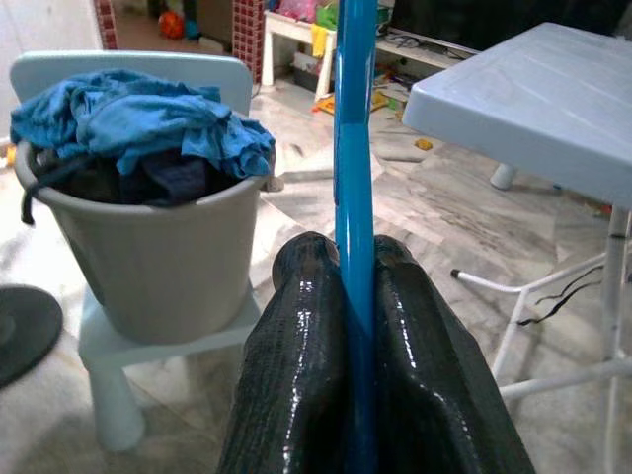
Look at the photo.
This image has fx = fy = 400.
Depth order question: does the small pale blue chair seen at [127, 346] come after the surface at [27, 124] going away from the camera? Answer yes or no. yes
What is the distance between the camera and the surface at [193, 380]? 0.906 metres
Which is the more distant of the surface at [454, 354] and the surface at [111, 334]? the surface at [111, 334]
